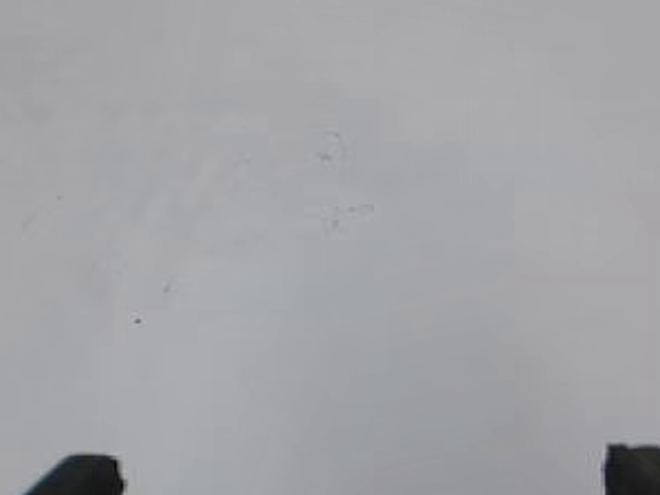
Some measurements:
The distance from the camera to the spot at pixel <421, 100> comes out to 0.52 meters.
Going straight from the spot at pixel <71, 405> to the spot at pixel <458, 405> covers 0.15 meters.
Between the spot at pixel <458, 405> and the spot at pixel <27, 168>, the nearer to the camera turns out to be the spot at pixel <458, 405>.
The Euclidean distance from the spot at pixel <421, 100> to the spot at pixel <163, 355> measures 0.18 meters.
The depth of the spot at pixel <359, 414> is 0.40 meters.
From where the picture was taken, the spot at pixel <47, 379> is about 0.41 meters away.
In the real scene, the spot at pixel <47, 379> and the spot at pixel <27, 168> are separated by 0.11 meters, point to point.
